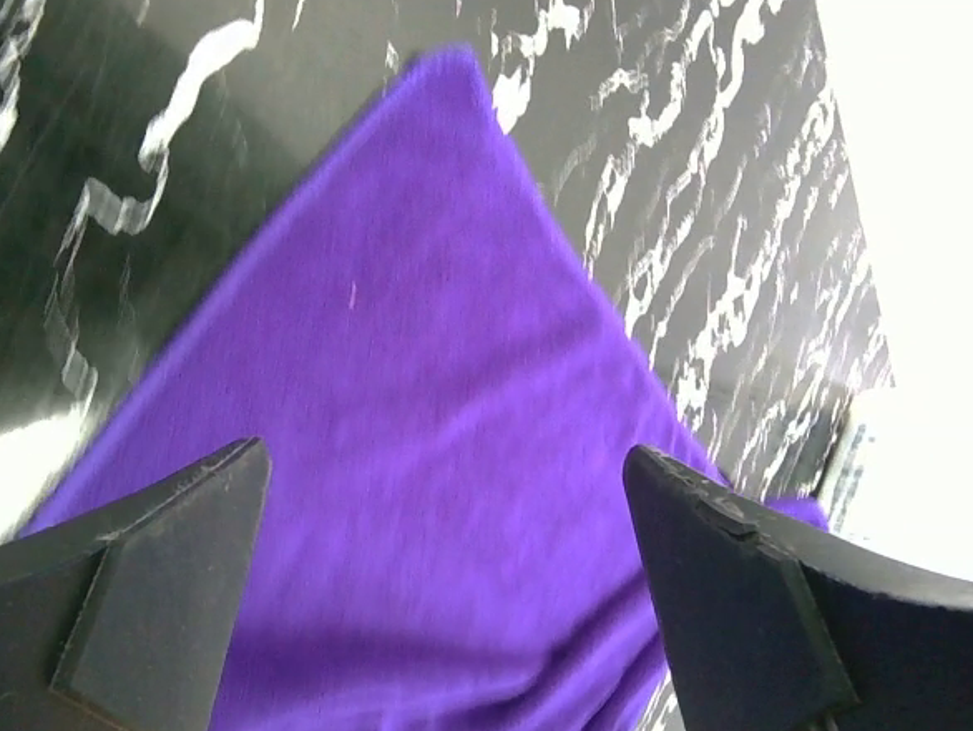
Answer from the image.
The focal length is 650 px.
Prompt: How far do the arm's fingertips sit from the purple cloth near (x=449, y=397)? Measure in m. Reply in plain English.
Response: Looks like 0.132 meters.

